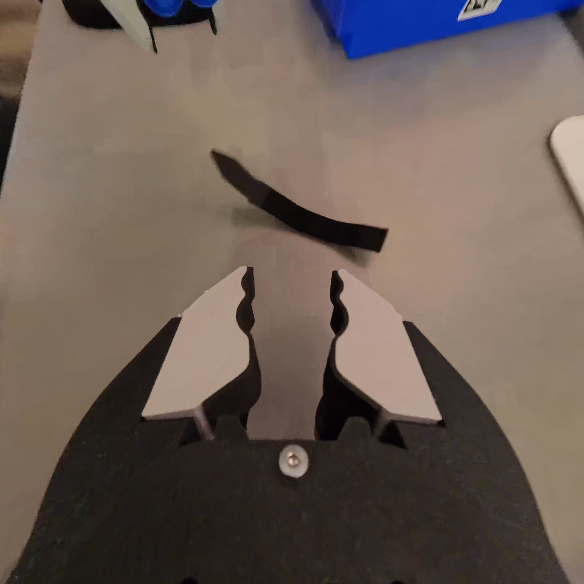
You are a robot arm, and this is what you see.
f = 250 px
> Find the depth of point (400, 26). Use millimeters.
Its depth is about 237 mm.
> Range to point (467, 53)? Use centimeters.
The depth is 25.8 cm.
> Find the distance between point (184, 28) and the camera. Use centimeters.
Point (184, 28) sits about 27.8 cm away.
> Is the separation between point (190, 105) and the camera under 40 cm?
yes
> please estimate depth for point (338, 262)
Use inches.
About 7.9 in from the camera.
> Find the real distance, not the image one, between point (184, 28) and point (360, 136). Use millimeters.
They're about 244 mm apart.
